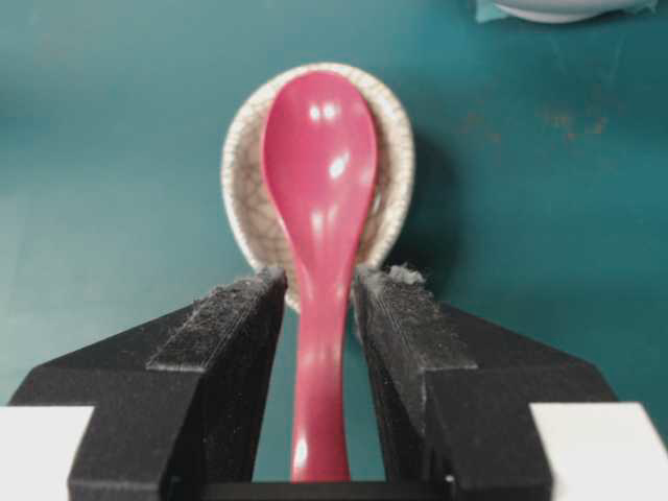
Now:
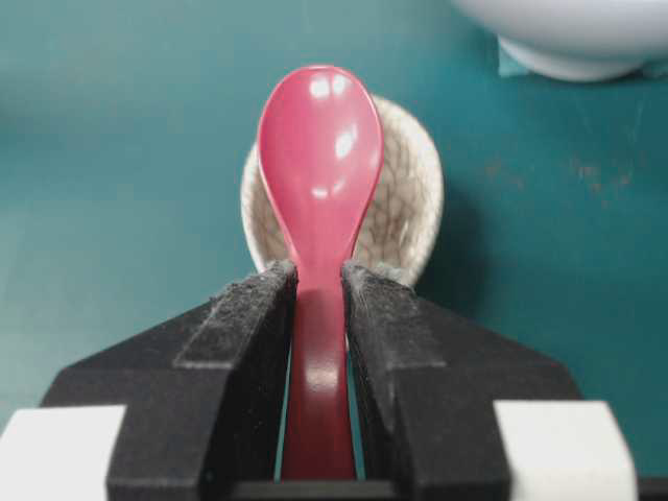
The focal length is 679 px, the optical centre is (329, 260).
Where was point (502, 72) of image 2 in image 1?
[480, 18]
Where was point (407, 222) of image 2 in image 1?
[382, 189]
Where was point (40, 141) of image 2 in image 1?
[28, 121]
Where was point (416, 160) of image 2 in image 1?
[389, 127]
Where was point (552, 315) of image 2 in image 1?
[526, 271]
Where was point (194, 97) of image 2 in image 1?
[173, 64]
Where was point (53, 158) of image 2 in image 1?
[43, 137]
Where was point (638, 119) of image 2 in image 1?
[614, 60]
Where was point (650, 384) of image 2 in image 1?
[618, 333]
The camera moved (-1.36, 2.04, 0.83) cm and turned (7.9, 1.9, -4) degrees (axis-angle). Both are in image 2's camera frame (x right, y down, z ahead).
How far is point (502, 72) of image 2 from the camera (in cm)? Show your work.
Match in image 1: (480, 18)
Lens distortion: small
Without the rotation = (480, 18) rotated by (-7.9, -1.9, 4) degrees = (464, 130)
Parallax in y = 130 - 72 = 58 px
Pixels from centre = 130 - 260 = -130 px
Depth = (focal length * move down - pixels from centre * move ahead) / parallax = (679 * 2.04 - (-130) * 0.83) / 58 = (1385.16 - (-107.9)) / 58 = 1493.06 / 58 = 25.7 cm
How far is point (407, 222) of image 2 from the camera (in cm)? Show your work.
Match in image 1: (382, 189)
Lens distortion: small
Without the rotation = (382, 189) rotated by (-7.9, -1.9, 4) degrees = (361, 286)
Parallax in y = 286 - 222 = 64 px
Pixels from centre = 286 - 260 = 26 px
Depth = (focal length * move down - pixels from centre * move ahead) / parallax = (679 * 2.04 - 26 * 0.83) / 64 = (1385.16 - 21.58) / 64 = 1363.58 / 64 = 21.3 cm
